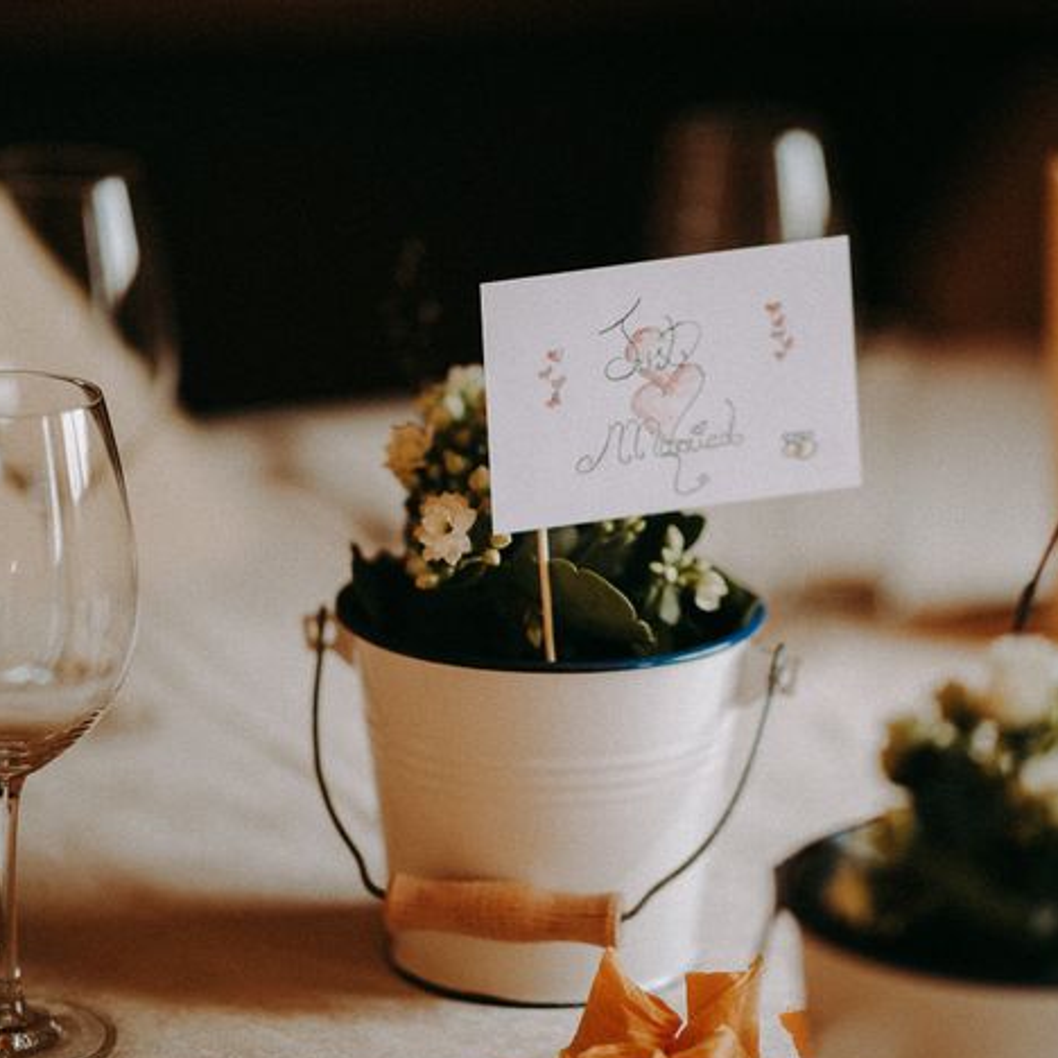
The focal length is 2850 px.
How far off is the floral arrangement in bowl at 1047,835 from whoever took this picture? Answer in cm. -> 64.6
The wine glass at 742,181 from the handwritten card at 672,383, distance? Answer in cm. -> 40.2
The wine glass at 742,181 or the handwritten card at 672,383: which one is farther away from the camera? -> wine glass
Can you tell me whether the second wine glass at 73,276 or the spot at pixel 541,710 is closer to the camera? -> spot at pixel 541,710
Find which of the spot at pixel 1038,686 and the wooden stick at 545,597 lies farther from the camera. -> wooden stick at 545,597
